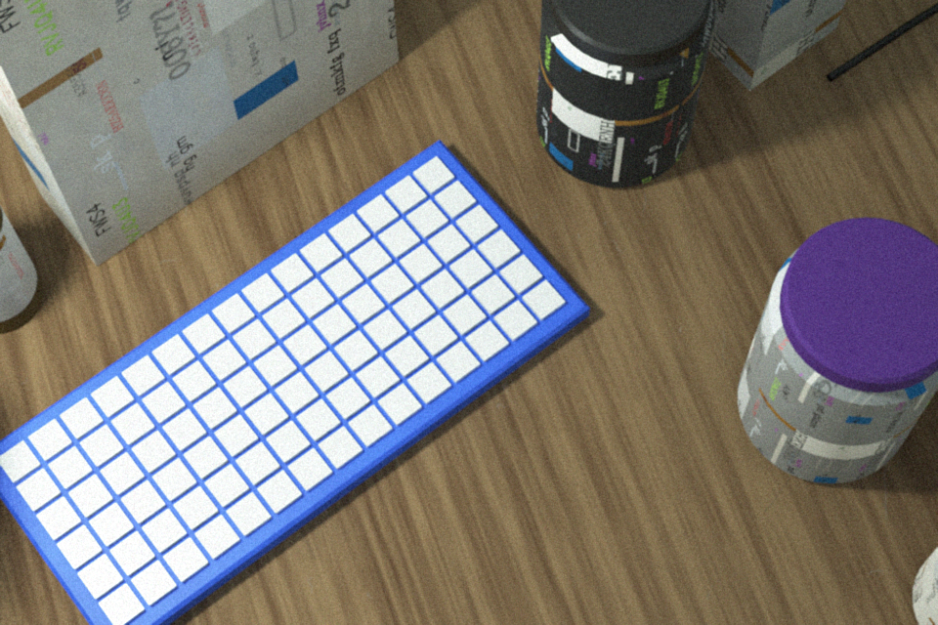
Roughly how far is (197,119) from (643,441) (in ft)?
0.933

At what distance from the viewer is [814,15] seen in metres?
0.961

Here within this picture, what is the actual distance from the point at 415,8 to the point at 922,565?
423 mm

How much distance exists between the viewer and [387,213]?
3.080 feet

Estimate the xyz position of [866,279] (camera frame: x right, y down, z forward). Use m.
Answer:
(0.179, -0.015, 0.787)

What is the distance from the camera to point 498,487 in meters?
0.893

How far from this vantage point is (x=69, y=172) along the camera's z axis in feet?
2.817

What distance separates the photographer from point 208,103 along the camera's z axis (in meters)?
0.895

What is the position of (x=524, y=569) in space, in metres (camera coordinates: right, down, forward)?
(0.028, 0.129, 0.876)

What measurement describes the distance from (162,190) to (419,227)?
13.9 cm

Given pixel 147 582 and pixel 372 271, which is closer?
pixel 147 582

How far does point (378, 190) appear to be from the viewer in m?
0.948

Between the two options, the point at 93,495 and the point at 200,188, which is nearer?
the point at 93,495

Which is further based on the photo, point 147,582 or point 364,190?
point 364,190

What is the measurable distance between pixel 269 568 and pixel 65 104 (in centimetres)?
25.1

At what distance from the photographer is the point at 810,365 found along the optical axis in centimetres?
78.3

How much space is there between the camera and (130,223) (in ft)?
3.066
